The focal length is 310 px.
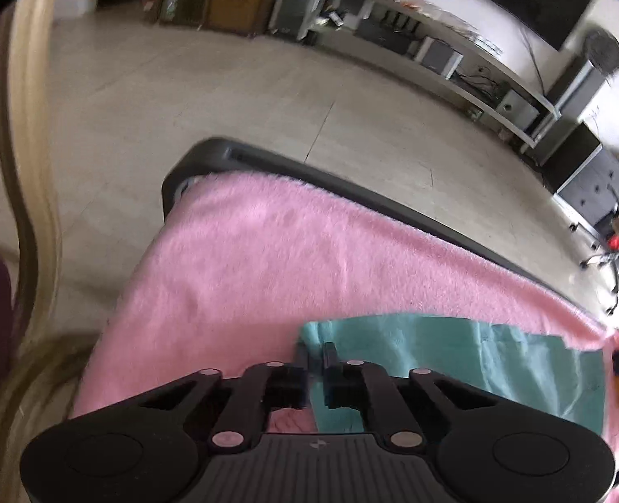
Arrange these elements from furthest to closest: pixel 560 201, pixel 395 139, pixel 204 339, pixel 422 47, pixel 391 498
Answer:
pixel 560 201, pixel 422 47, pixel 395 139, pixel 204 339, pixel 391 498

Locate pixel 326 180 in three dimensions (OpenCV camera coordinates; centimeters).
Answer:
(1.4, -6.0, 25.6)

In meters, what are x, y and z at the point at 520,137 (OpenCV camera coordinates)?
(1.372, -0.790, 1.565)

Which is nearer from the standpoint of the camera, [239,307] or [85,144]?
[239,307]

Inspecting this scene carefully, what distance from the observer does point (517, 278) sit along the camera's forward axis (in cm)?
25.4

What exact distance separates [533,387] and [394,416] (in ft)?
0.663

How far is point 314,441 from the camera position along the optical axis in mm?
57

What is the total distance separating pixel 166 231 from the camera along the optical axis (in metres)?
0.184

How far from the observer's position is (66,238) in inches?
20.47

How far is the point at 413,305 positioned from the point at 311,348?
0.314ft

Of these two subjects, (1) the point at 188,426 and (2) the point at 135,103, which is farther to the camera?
(2) the point at 135,103

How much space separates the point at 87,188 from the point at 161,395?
0.767m

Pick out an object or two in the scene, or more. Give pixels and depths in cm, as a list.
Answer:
- teal garment (460, 350): 16.8 cm
- dark-edged bench (218, 149): 25.1 cm
- pink blanket (276, 251): 19.9 cm

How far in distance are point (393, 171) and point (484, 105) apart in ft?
3.805

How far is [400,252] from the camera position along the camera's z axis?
0.231 m

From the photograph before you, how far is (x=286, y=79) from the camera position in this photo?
3.990 feet

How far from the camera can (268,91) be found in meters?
1.095

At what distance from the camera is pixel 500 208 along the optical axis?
1.142 meters
